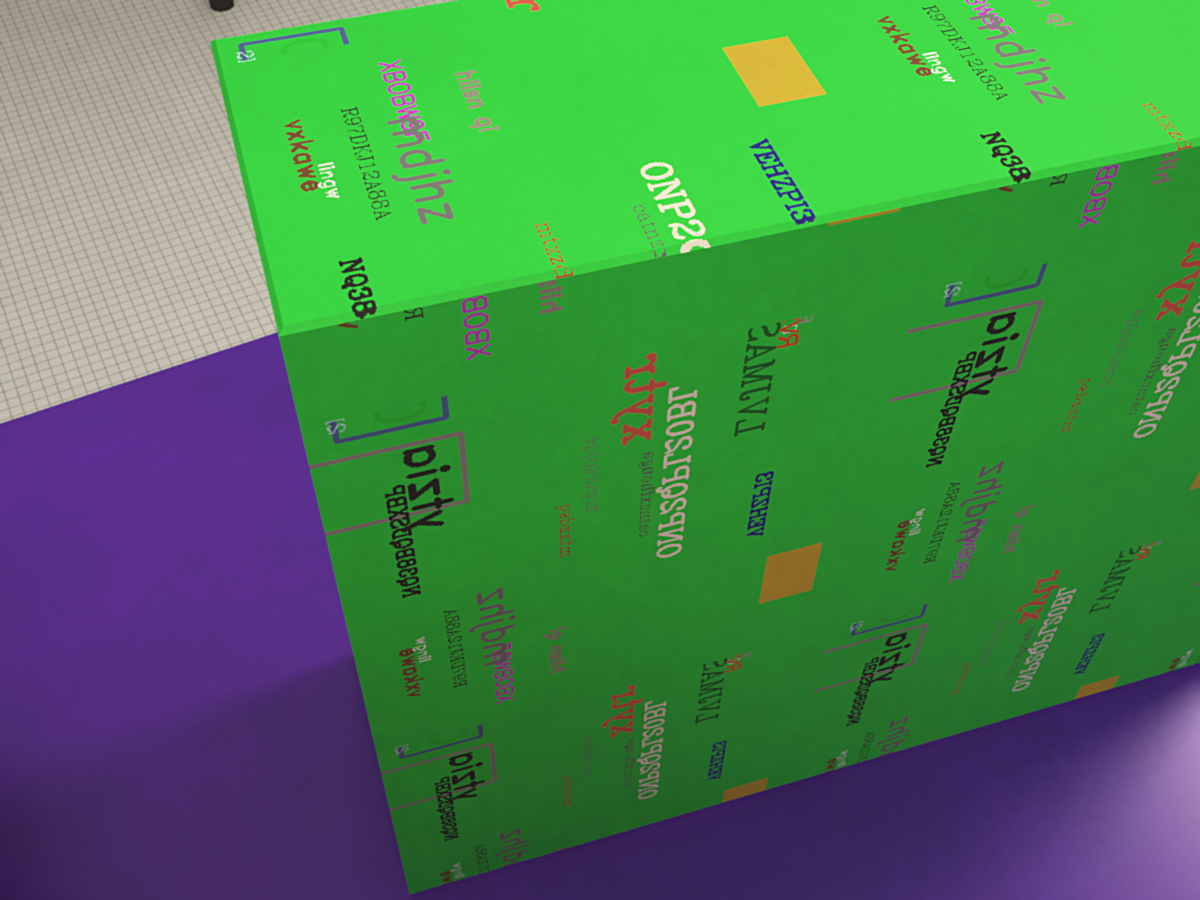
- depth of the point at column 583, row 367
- 181 mm
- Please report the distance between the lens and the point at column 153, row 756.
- 308 mm
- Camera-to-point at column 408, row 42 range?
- 197 mm
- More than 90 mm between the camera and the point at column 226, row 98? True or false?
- true
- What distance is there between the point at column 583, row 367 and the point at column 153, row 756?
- 177 mm
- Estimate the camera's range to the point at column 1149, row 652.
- 312 mm
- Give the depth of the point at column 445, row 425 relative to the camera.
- 182 mm
